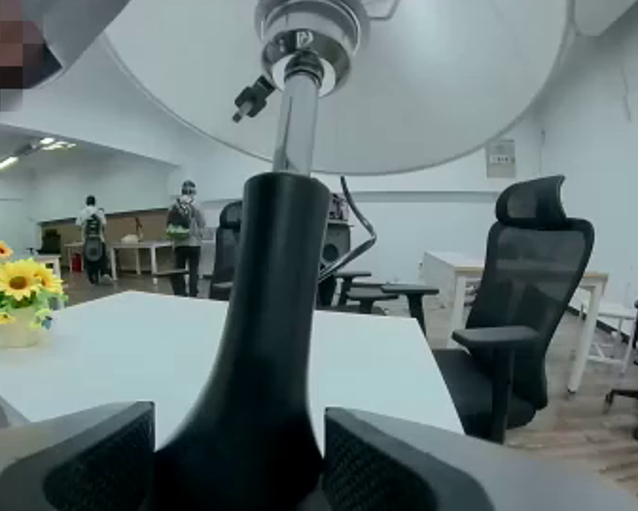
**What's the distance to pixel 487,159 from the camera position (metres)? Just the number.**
3.82

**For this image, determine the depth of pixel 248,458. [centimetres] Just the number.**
8

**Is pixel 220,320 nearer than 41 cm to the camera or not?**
No

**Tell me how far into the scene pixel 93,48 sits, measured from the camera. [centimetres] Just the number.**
241

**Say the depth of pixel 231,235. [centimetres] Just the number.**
167

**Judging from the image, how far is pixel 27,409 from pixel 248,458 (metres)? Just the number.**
0.37

